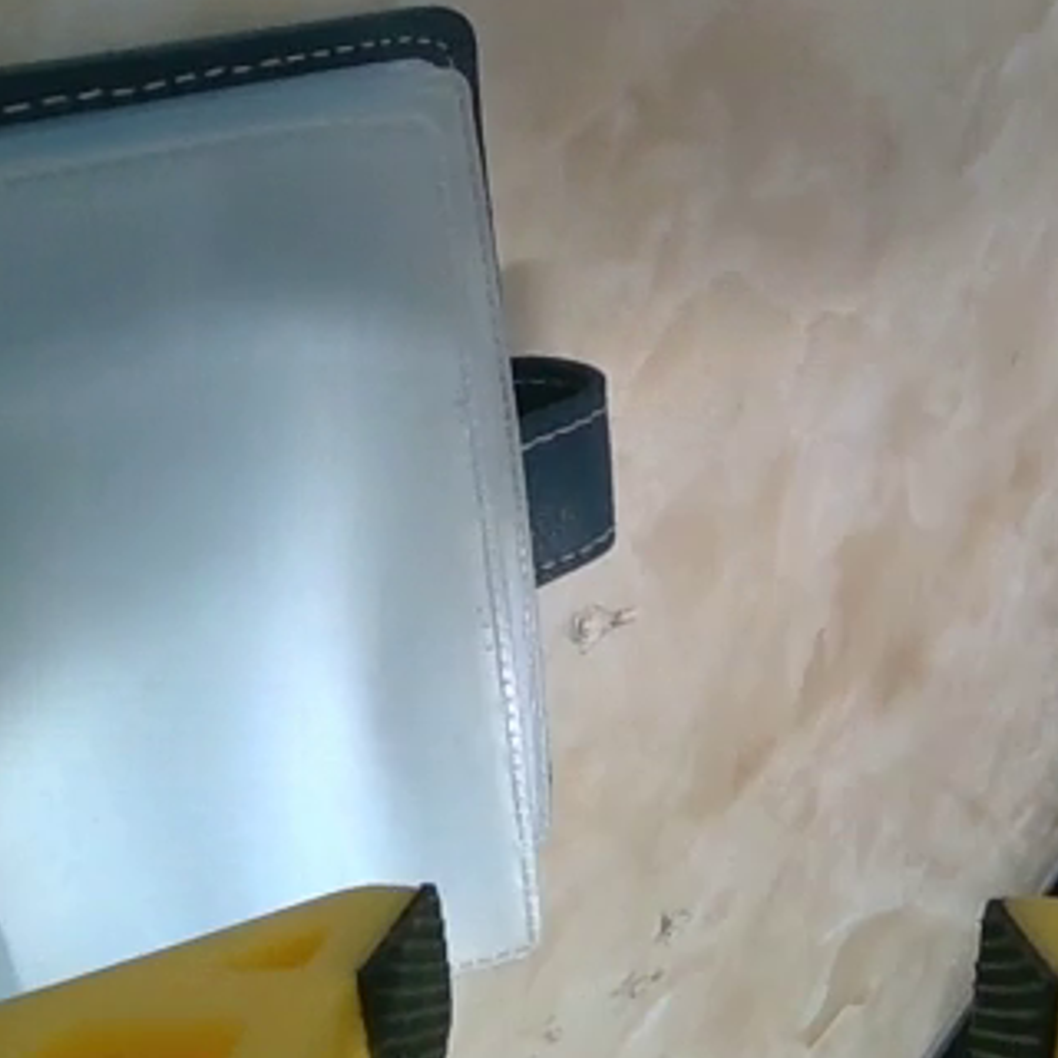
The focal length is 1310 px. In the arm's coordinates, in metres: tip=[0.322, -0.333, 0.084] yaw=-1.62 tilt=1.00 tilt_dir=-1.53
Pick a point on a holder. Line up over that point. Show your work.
Holder: at (100, 504)
Going straight down, the gripper lands at: (226, 728)
Offset right in the picture ≈ -0.008 m
Offset up in the picture ≈ 0.026 m
Picture right, in the arm's axes = (cos(yaw), sin(yaw)) = (cos(-1.62), sin(-1.62)) = (-0.049, -0.999)
Picture up, in the arm's axes = (-sin(yaw), cos(yaw)) = (0.999, -0.049)
Move = offset right × picture right + offset up × picture up = -0.008 × (-0.049, -0.999) + 0.026 × (0.999, -0.049) = (0.026, 0.007) m
New position = tip + move = (0.322, -0.333) + (0.026, 0.007) = (0.348, -0.326) m
Length of the move = √(0.026² + 0.007²) = 0.027 m
Lined up already (within 0.02 m)? 0.027 ≥ 0.02, so no
